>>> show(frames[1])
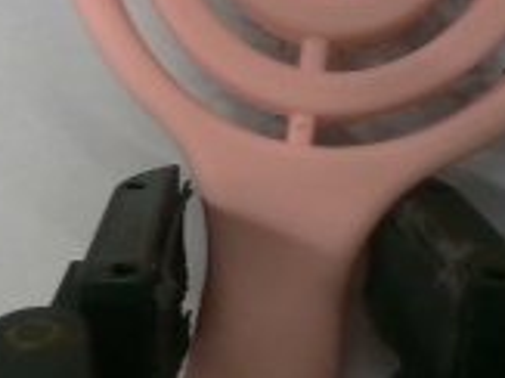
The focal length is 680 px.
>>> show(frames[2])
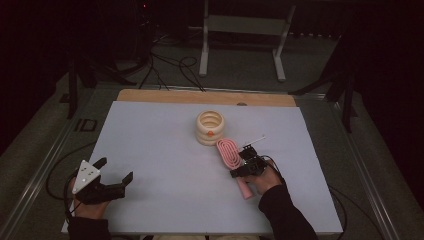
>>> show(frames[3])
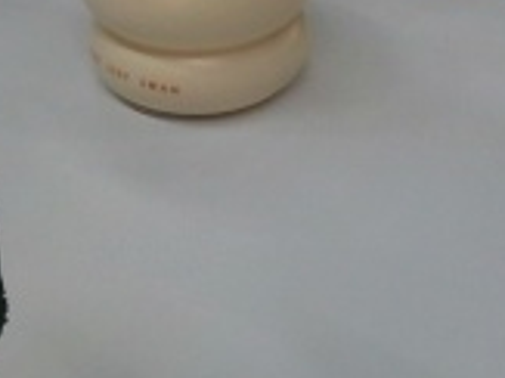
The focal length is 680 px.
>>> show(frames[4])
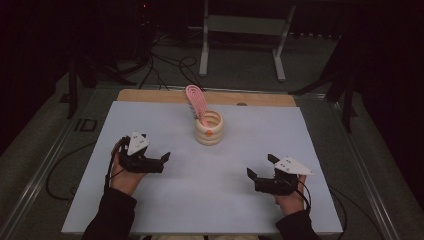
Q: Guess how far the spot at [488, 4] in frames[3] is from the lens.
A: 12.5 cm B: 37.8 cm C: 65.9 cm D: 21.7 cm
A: B
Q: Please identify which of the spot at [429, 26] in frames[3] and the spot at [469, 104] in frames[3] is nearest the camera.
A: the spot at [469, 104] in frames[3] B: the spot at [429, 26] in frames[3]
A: A
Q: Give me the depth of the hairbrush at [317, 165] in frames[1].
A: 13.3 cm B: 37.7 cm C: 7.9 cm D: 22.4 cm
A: C
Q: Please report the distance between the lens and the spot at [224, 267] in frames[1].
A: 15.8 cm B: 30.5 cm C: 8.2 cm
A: C
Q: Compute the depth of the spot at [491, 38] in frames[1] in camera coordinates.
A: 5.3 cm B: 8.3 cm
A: B
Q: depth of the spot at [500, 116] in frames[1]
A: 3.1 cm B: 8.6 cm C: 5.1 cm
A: B
